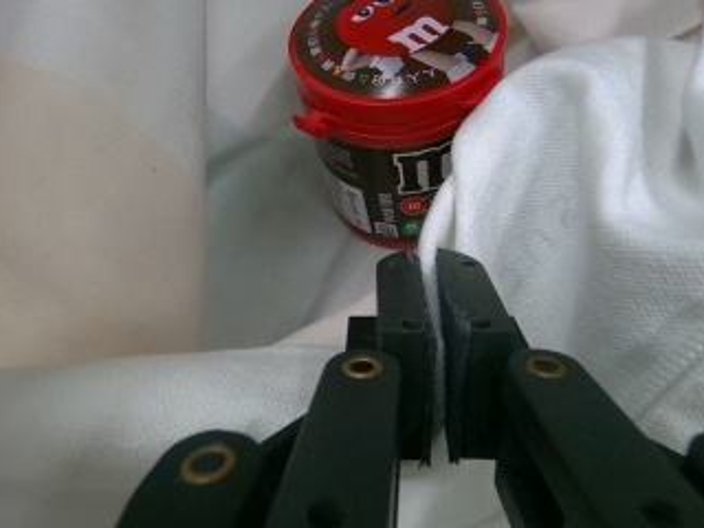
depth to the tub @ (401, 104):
12.3 centimetres.
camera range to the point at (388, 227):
17.3 centimetres.
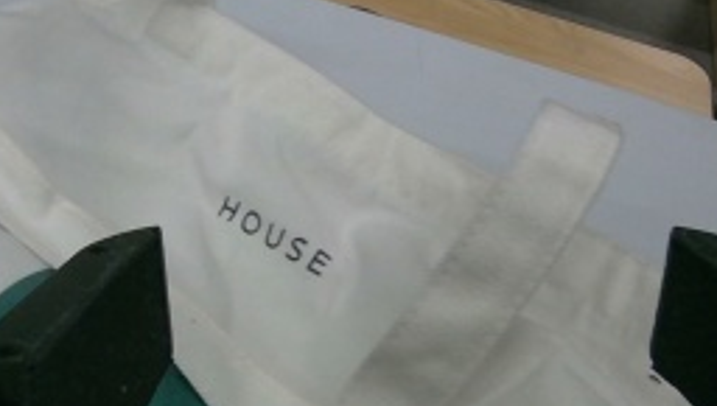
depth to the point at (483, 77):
37.1 centimetres.
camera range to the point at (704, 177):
33.9 centimetres.
